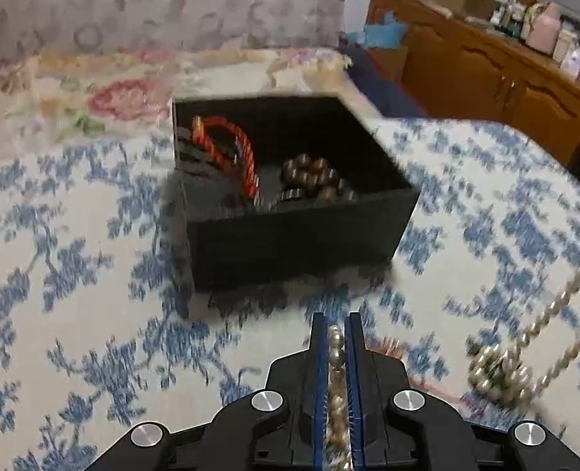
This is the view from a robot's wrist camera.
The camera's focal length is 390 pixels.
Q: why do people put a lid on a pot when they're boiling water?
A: the lid keeps the heat in so the water boils faster.
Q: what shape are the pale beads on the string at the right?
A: round
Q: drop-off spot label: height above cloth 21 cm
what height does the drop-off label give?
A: the label gives a height of 21 cm.
Q: Could you check if pixel (86, 23) is closer to the camera than 85 in? Return a boolean.
A: true
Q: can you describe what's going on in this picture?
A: an open black box sits on a blue and white floral cloth, with a reddish band and some dark brown beads inside it. strings of pale beads lie on the cloth nearby, and the dark gripper fingers reach in from the bottom. there's some wooden furniture and a pastel patterned fabric in the background.
Q: Does the spot at (23, 304) appear deeper in the image than pixel (498, 263)? Return a boolean.
A: false
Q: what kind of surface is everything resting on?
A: it's all on a white cloth with a blue floral pattern.
